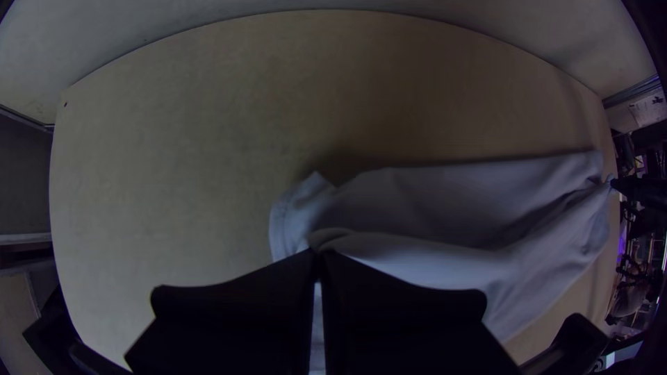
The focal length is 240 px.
Input: If I'm looking through this camera, how far away is pixel (504, 107)?
Output: approximately 21.1 centimetres
Input: If I'm looking through this camera, how far away is pixel (337, 79)?
Output: approximately 18.5 centimetres
Input: If I'm looking through this camera, how far away is pixel (185, 25)?
Output: approximately 18.7 centimetres
